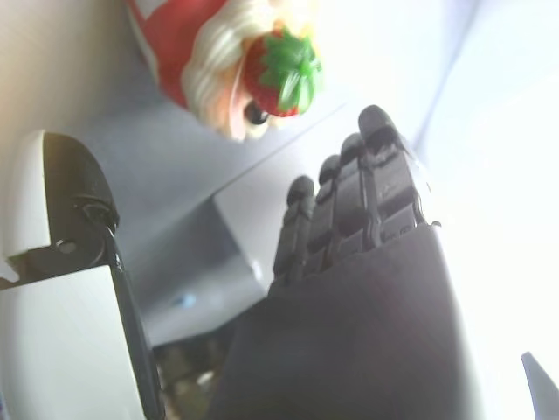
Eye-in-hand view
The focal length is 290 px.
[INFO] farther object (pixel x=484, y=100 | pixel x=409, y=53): Pixel x=484, y=100.
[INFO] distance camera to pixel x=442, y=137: 360 mm.
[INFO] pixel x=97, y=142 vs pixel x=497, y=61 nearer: Pixel x=97, y=142.
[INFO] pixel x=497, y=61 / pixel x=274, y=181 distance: 208 mm.
